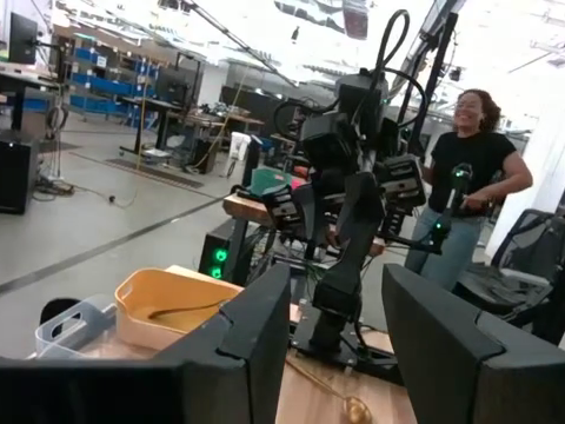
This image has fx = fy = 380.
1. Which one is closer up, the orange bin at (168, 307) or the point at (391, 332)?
The point at (391, 332), it seems.
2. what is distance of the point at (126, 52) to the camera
The camera is 5.68 m from the point at (126, 52).
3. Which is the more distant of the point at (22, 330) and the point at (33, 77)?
Farther: the point at (33, 77)
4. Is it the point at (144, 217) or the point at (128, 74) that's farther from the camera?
The point at (128, 74) is the farther one.
